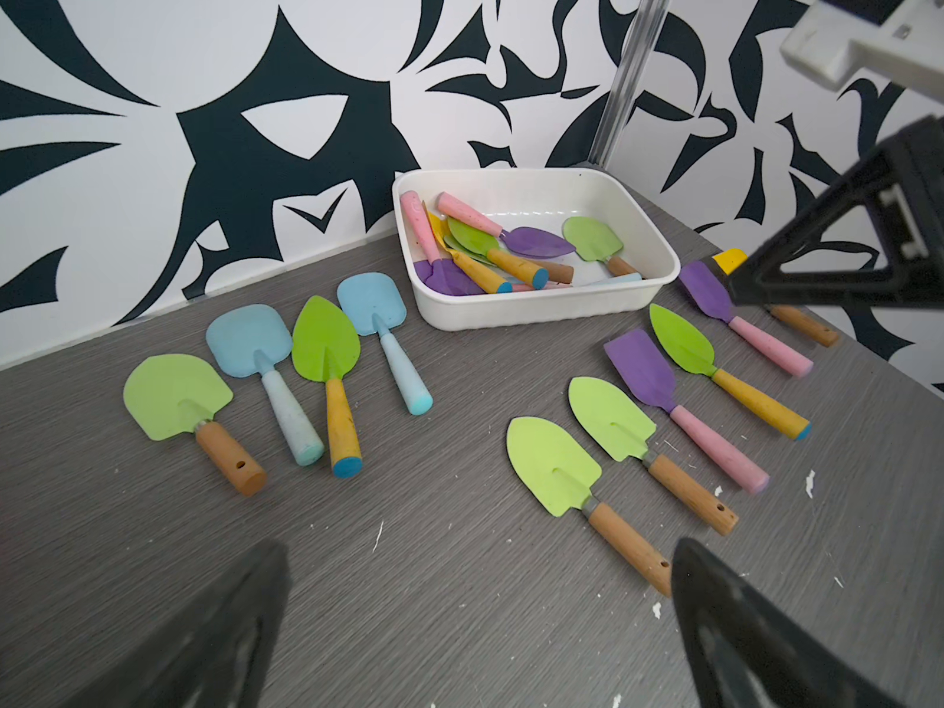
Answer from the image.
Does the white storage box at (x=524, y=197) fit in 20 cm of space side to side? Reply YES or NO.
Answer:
NO.
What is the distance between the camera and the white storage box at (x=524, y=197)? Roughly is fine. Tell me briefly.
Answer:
The white storage box at (x=524, y=197) lies at roughly 62 cm from the camera.
